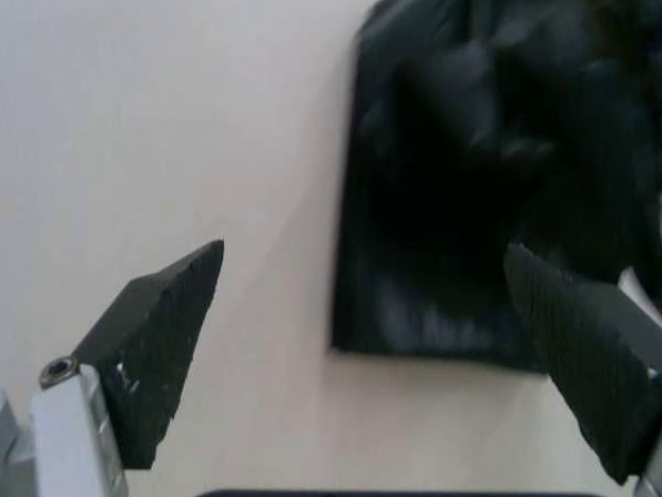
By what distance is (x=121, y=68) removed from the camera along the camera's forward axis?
378 mm

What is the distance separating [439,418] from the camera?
0.467m

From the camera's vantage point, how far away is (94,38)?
14.62 inches

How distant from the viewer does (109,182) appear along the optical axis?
383 mm

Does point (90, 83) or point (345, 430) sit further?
point (345, 430)

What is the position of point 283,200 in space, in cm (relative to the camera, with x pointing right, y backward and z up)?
(-5.4, -41.5, 4.1)

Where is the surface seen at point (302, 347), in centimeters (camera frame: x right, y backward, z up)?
(-3.4, -43.0, -8.9)

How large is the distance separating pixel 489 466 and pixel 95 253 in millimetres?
528

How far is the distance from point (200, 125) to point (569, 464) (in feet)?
1.959

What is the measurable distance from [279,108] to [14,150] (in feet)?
0.892

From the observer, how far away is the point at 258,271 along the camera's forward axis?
416 mm

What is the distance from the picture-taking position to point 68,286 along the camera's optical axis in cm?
38.3

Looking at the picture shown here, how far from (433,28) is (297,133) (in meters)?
0.172

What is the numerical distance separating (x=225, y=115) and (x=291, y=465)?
31.9cm

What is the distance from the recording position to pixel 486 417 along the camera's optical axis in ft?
1.569

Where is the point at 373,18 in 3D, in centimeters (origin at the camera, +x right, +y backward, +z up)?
(4.7, -39.7, 19.1)

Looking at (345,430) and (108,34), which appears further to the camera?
(345,430)

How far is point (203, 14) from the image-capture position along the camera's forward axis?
38.8 cm

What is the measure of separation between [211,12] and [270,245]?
0.199 metres

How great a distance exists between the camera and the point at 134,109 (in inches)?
15.07
